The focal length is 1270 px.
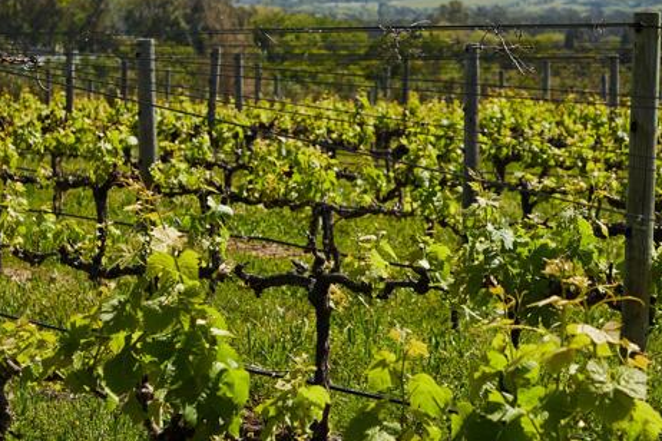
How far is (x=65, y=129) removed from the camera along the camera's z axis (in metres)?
16.8

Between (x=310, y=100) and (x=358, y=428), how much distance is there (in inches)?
990

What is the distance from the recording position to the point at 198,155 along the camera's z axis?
15190mm

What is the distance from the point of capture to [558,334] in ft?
13.5

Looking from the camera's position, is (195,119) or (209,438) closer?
(209,438)

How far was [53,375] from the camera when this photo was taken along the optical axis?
19.3 feet

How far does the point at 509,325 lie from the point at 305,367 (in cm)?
104

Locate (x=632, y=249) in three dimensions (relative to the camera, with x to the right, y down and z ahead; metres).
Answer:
(1.57, 0.15, 6.59)

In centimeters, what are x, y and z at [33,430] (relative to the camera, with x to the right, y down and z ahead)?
(-181, 128, 782)

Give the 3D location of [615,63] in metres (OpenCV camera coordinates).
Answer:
(4.81, -2.65, 21.36)

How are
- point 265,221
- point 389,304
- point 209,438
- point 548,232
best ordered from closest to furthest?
point 209,438
point 548,232
point 389,304
point 265,221

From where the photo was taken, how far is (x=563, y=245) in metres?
7.33

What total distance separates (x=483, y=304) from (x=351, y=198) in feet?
15.0

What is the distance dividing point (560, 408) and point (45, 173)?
10.3 metres

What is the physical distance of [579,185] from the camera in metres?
13.7

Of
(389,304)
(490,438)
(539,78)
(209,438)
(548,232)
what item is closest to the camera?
(490,438)

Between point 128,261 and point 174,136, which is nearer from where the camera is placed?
point 128,261

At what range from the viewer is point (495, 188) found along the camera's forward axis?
14606mm

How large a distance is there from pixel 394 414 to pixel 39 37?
2395 inches

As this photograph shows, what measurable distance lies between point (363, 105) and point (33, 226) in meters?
11.8

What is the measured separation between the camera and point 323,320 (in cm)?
792

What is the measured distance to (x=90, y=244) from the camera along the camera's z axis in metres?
9.89

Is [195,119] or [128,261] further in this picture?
[195,119]
